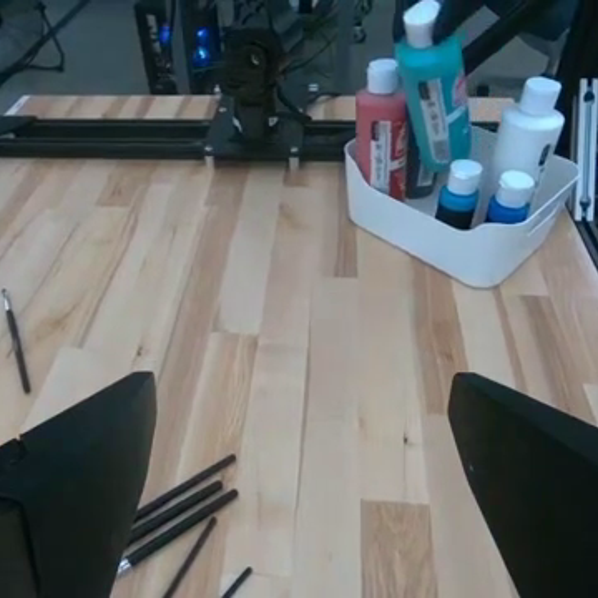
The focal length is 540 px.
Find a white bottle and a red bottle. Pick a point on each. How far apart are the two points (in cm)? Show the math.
White bottle: pixel (530, 137), depth ≈ 44.6 cm
Red bottle: pixel (381, 142), depth ≈ 50.8 cm
Difference in the image plane ≈ 11.3 cm
Depth difference = 50.8 − 44.6 = 6.2 cm
Total distance = √(difference in the image plane² + depth difference²) = √(11.3² + 6.2²) = 12.9 cm
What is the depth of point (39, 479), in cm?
6.2
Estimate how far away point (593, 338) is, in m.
0.462
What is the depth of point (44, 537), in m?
0.061
